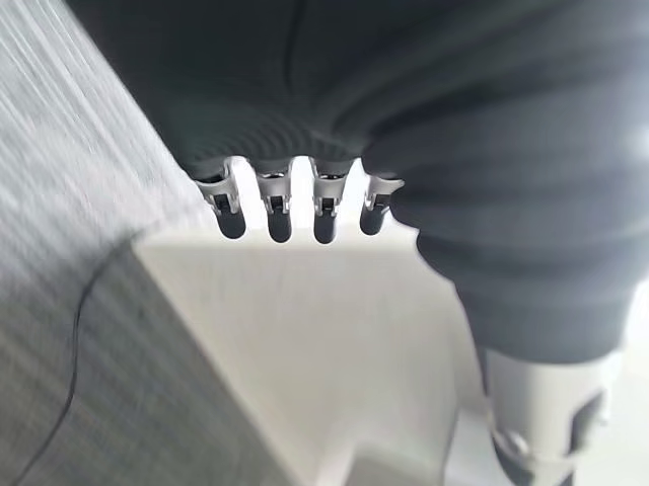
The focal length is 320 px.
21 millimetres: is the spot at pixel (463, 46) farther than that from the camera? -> yes
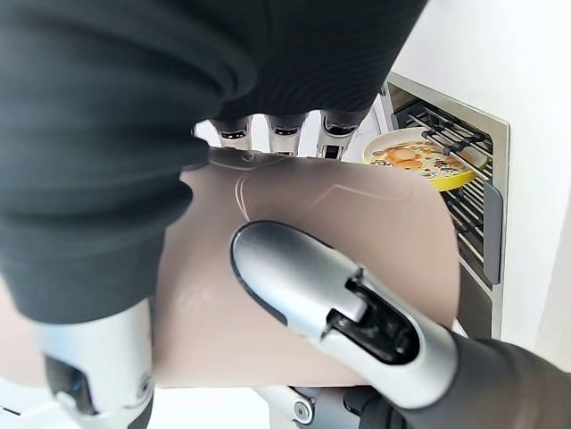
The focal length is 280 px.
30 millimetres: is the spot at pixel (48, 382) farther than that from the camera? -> yes
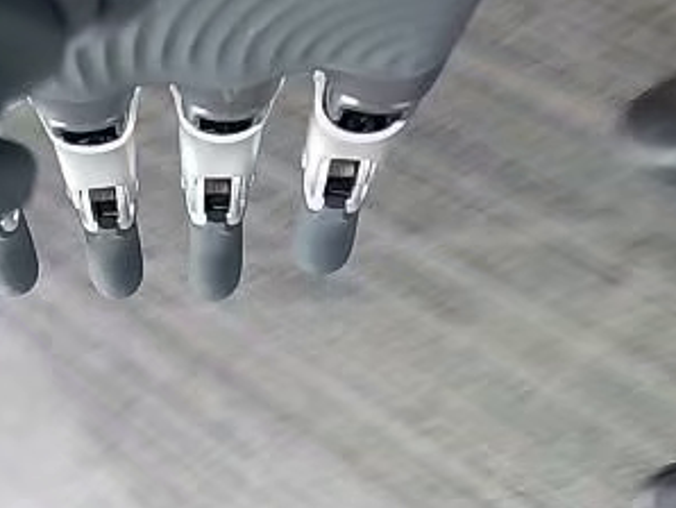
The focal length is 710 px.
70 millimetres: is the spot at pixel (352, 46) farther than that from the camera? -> yes
